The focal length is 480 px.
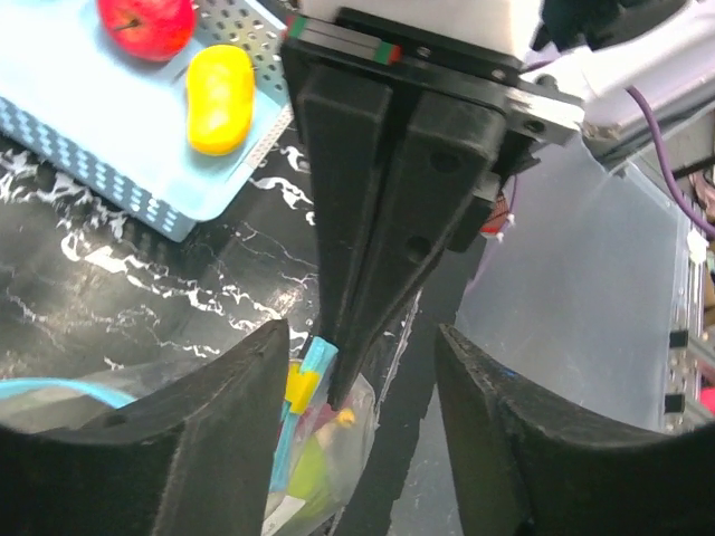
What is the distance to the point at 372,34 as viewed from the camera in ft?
0.401

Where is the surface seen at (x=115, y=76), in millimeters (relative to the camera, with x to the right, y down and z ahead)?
(-218, -172, 437)

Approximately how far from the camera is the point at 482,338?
1.841ft

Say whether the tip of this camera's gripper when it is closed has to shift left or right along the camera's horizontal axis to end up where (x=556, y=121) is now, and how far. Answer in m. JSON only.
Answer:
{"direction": "right", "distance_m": 0.050}

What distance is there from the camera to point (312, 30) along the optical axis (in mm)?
121

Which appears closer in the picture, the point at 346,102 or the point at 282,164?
the point at 346,102

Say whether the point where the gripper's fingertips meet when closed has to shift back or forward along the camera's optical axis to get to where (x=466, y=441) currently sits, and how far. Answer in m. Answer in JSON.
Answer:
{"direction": "back", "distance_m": 0.050}

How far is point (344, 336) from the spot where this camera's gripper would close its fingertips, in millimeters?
18

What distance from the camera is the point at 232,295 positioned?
1.431ft

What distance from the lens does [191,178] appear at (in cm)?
44.2

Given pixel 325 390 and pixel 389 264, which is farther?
pixel 325 390

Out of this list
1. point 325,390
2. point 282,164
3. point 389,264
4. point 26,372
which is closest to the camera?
point 389,264

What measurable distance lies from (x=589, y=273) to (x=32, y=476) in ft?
2.458

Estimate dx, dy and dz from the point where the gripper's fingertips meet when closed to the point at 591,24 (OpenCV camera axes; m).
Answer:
(0.095, -0.119, 0.046)

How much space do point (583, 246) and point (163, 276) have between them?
1.903ft

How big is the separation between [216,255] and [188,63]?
0.196 m

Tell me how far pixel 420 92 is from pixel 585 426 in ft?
0.277

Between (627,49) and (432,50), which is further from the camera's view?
(627,49)

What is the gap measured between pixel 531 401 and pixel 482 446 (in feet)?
0.040

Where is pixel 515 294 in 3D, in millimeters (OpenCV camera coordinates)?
(201, 33, 608)

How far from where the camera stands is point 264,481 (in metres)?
0.111

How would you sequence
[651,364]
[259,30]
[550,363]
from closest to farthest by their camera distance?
[259,30] < [550,363] < [651,364]

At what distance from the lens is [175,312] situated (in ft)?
1.340

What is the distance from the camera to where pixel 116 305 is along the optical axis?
15.27 inches

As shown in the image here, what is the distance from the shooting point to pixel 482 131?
0.376 feet

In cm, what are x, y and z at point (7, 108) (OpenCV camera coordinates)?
(-24.2, -11.0, 33.6)

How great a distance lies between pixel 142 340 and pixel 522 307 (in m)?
0.440
